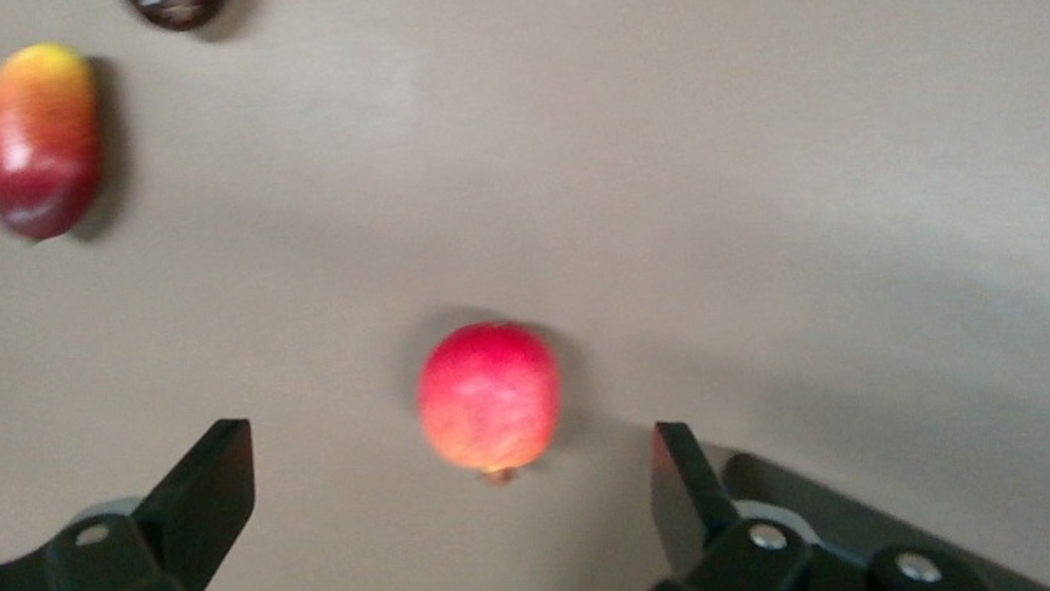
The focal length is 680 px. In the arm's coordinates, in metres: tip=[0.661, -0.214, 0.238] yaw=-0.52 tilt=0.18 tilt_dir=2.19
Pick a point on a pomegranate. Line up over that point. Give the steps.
Pomegranate: at (491, 376)
Going straight down, the gripper lands at: (544, 299)
Offset right in the picture ≈ -0.021 m
Offset up in the picture ≈ -0.028 m
Picture right, in the arm's axes = (cos(yaw), sin(yaw)) = (cos(-0.52), sin(-0.52)) = (0.868, -0.497)
Picture up, in the arm's axes = (-sin(yaw), cos(yaw)) = (0.497, 0.868)
Move = offset right × picture right + offset up × picture up = -0.021 × (0.868, -0.497) + (-0.028) × (0.497, 0.868) = (-0.032, -0.014) m
Goal = tip + move = (0.661, -0.214) + (-0.032, -0.014) = (0.629, -0.228) m
Length of the move = √((-0.032)² + (-0.014)²) = 0.035 m
Lined up to begin with (within 0.02 m)? 0.035 ≥ 0.02, so no
